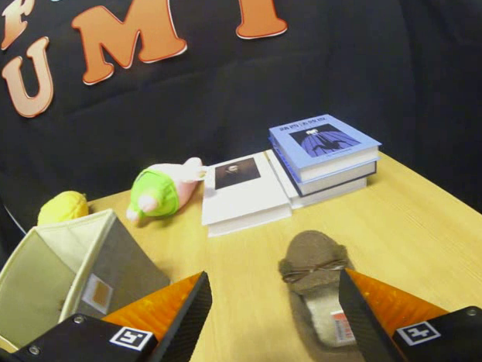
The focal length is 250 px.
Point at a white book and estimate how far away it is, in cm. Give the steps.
Pixel: (244, 201)
Endpoints: (203, 203), (280, 183)
Size in the image = sqrt((280 - 203)^2 + (203 - 183)^2) = 80 px
Actual size: about 15.9 cm
Depth = focal length * actual size / size in the image = 250 * 15.9 / 80 = 49.7 cm
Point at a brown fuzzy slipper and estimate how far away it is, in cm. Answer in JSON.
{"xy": [313, 262], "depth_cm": 25.6}
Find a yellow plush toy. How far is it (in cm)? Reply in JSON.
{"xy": [66, 208], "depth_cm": 49.4}
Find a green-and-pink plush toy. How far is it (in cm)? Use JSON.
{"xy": [165, 182], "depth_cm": 47.1}
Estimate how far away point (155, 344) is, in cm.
6.3
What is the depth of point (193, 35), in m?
0.627
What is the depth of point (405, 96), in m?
0.760
